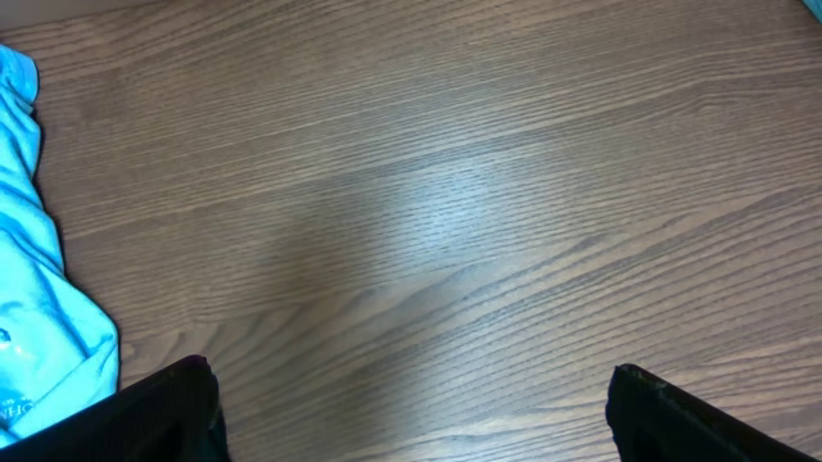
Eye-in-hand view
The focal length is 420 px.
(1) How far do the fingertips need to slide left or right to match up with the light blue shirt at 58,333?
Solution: From here, 9.8 in left.
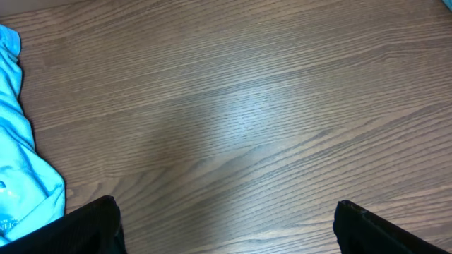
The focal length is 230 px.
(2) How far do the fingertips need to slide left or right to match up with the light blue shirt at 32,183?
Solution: From here, 9.8 in left.
